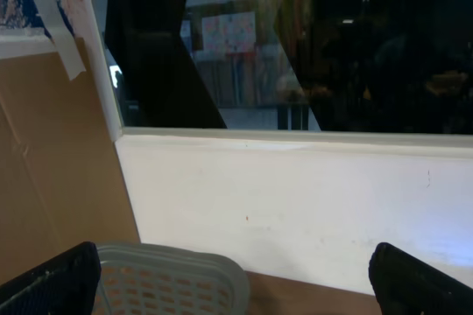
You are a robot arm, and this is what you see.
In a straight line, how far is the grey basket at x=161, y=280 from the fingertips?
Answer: I'd put it at 403 mm.
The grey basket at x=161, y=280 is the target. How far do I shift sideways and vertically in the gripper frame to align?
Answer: The gripper should go 112 mm left and 299 mm down.
